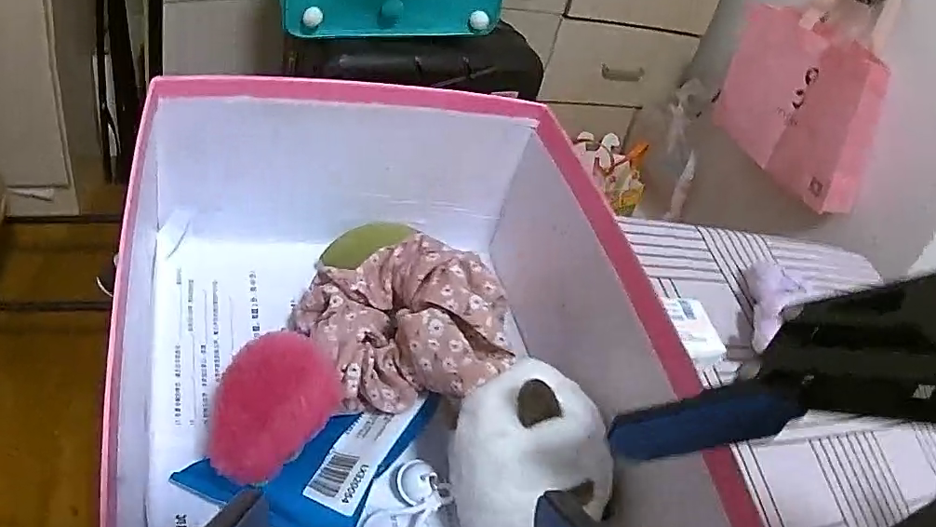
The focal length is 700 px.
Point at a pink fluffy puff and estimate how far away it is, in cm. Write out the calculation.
Location: (272, 405)
Edge pixels: (208, 461), (323, 348)
Size in pixels = √((323 - 208)² + (461 - 348)²) = 161 px
Actual size ≈ 6.2 cm
Distance from the camera = focal length · actual size / size in pixels = 700 · 6.2 / 161 = 27.0 cm
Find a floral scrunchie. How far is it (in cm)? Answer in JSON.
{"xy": [415, 327], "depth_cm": 27.7}
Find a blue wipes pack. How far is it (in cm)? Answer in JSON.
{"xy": [350, 471], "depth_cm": 27.4}
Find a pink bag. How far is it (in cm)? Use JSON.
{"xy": [801, 109], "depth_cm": 90.1}
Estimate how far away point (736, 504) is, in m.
0.21
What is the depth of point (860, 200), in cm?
87.7
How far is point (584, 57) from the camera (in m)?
1.16
